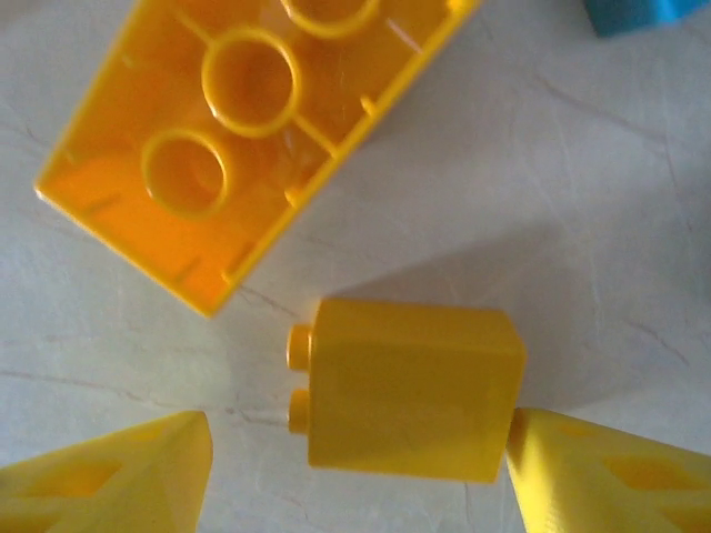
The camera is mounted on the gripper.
- Which way does the upturned yellow brick @ (246, 123) travel if it's shoved outward, away from the photo's middle, left or right?
A) right
B) left
- B
- Going by the picture, should the upturned yellow brick @ (246, 123) be shifted right or left to make it more off-centre?
A) left
B) right
- A
